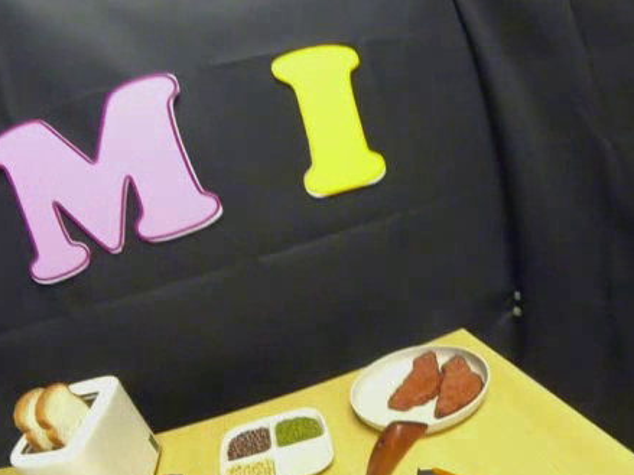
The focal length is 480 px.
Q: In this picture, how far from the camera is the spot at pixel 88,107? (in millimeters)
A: The spot at pixel 88,107 sits about 685 mm away.
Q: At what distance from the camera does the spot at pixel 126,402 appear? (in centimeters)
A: Approximately 57.5 cm.
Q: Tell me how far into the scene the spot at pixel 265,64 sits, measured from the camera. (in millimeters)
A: Its depth is about 773 mm.
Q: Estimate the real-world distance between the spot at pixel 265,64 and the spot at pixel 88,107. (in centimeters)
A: Somewhere around 31.7 cm.
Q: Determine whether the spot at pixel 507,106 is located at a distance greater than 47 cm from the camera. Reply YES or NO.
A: YES
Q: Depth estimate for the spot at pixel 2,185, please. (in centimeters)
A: It's roughly 65.2 cm from the lens.
